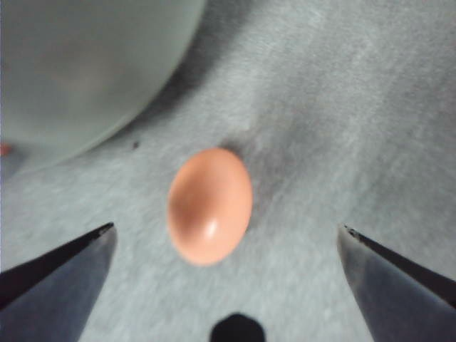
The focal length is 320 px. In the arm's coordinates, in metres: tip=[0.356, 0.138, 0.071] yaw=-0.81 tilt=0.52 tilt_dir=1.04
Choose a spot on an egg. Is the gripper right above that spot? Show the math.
Egg: pixel (210, 205)
Spot straight below the gripper: (241, 228)
Offset right in the picture ≈ -0.014 m
Offset up in the picture ≈ 0.011 m
Picture right, in the arm's axes = (cos(yaw), sin(yaw)) = (cos(-0.81), sin(-0.81)) = (0.689, -0.724)
Picture up, in the arm's axes = (-sin(yaw), cos(yaw)) = (0.724, 0.689)
Move = offset right · picture right + offset up · picture up = -0.014 · (0.689, -0.724) + 0.011 · (0.724, 0.689) = (-0.002, 0.018) m
Goal = tip + move = (0.356, 0.138) + (-0.002, 0.018) = (0.354, 0.156) m
Distance to move = √((-0.002)² + 0.018²) = 0.018 m
Lined up (within 0.02 m)? 0.018 < 0.02, so yes
